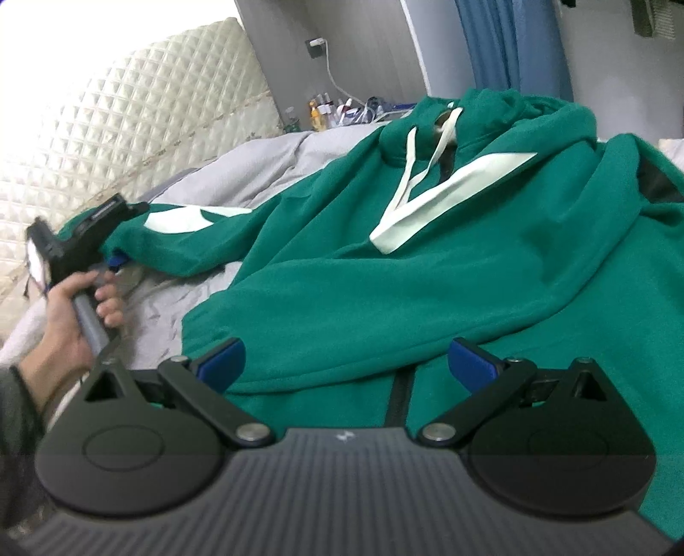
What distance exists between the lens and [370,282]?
0.841 ft

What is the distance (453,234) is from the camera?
0.939 ft

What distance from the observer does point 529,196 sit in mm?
241

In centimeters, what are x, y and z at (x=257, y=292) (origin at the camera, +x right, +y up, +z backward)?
(-7.9, -2.3, -27.5)

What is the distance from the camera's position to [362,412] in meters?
0.181

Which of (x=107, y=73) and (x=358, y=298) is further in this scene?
(x=107, y=73)

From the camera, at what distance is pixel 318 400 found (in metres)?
0.193

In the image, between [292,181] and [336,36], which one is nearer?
[292,181]

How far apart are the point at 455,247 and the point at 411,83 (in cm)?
109.0

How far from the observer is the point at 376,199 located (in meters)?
0.398

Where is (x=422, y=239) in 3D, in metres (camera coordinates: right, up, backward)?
(0.071, 0.025, -0.290)

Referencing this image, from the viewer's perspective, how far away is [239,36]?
83.6 centimetres

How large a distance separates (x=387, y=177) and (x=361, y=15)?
102.6 centimetres

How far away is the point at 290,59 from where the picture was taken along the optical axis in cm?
105.9

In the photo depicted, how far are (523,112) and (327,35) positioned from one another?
44.63 inches

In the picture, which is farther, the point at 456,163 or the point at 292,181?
the point at 292,181

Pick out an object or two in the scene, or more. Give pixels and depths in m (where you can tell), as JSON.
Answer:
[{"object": "quilted cream headboard", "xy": [107, 128], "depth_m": 0.607}, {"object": "green hoodie", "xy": [428, 240], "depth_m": 0.290}, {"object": "blue curtain", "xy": [513, 43]}, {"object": "white cable", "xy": [319, 43]}, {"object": "grey bedsheet", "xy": [274, 158], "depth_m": 0.607}]

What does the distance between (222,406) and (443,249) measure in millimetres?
252
